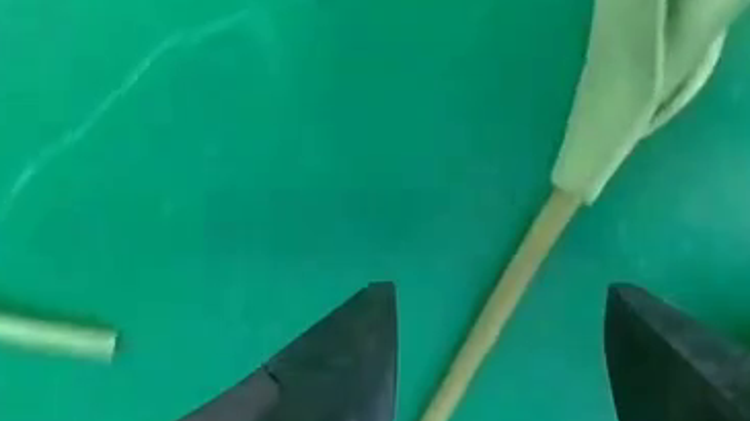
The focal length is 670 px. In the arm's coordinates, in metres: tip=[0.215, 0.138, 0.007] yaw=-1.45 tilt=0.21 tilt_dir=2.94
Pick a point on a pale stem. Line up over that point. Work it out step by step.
Pale stem: at (475, 350)
Going straight down, the gripper lands at: (506, 280)
Gap right in the picture ≈ -0.005 m
Gap up in the picture ≈ -0.018 m
Picture right, in the arm's axes = (cos(yaw), sin(yaw)) = (cos(-1.45), sin(-1.45)) = (0.121, -0.993)
Picture up, in the arm's axes = (-sin(yaw), cos(yaw)) = (0.993, 0.121)
Move = gap right · picture right + gap up · picture up = -0.005 · (0.121, -0.993) + (-0.018) · (0.993, 0.121) = (-0.018, 0.003) m
Target = tip + move = (0.215, 0.138) + (-0.018, 0.003) = (0.197, 0.141) m
Length of the move = √((-0.018)² + 0.003²) = 0.018 m
Lined up before moving (within 0.02 m)? 0.018 < 0.02, so yes
